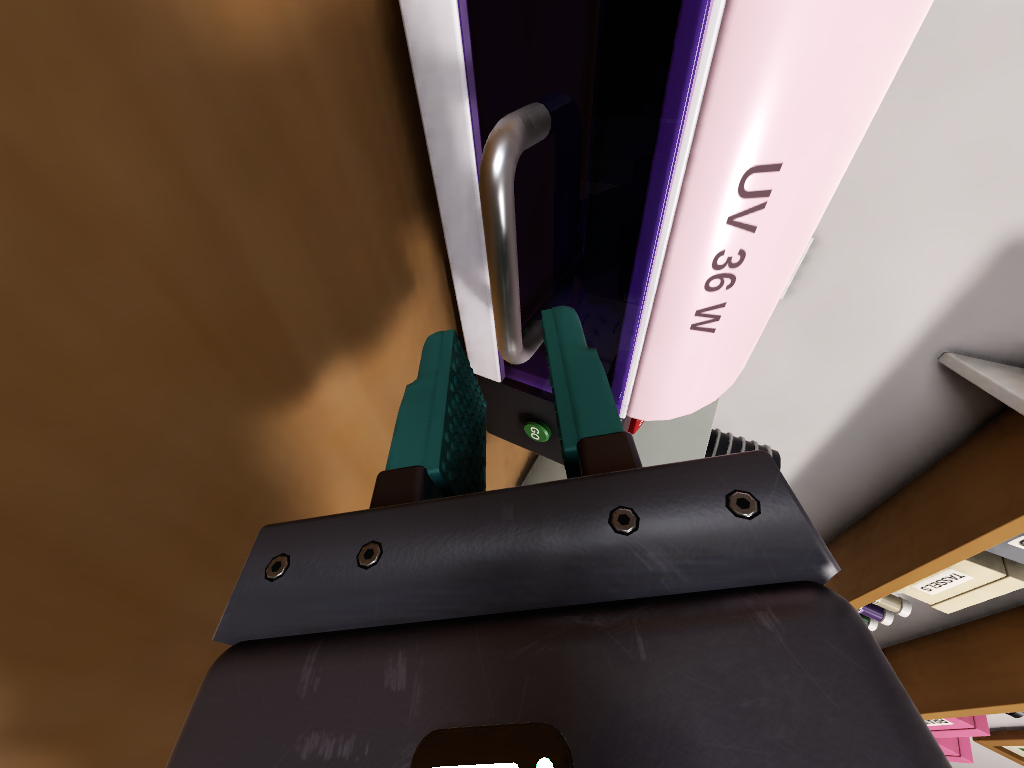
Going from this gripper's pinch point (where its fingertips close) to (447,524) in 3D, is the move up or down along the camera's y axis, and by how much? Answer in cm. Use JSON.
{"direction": "down", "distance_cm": 3.2}

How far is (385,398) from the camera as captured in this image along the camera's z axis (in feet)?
0.59

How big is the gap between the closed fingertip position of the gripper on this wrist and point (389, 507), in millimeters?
71

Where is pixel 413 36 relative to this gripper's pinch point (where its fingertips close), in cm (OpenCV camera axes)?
(-3.0, -10.1, -1.2)

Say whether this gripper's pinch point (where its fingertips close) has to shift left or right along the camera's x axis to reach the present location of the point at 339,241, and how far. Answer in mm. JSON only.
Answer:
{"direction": "left", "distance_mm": 60}

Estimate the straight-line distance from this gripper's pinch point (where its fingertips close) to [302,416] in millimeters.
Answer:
81

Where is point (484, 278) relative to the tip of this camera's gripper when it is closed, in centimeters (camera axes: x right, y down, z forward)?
(-1.2, -4.0, 3.9)

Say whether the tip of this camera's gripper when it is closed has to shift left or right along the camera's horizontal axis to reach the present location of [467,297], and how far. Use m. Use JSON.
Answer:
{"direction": "left", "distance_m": 0.021}

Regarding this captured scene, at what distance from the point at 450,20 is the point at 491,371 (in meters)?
0.14

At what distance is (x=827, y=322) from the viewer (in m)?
0.49

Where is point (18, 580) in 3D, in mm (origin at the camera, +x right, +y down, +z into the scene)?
(-114, 45, 88)

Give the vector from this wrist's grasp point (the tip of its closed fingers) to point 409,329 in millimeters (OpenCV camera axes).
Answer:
(-48, -18, 48)

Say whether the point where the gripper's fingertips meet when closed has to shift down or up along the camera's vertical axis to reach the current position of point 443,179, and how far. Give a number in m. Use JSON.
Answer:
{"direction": "up", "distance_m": 0.072}

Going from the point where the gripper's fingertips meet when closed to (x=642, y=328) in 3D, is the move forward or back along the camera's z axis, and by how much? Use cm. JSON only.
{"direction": "forward", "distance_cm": 2.5}

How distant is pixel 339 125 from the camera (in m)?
0.12

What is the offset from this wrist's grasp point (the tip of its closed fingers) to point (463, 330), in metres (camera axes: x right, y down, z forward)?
(-0.025, -0.021, 0.072)

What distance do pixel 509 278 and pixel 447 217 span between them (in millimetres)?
55

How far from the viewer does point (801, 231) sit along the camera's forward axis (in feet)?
0.45

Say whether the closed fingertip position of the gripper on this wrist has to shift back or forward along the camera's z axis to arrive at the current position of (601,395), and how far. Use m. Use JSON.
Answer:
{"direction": "back", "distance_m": 0.045}

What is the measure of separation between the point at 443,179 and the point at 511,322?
0.208 ft
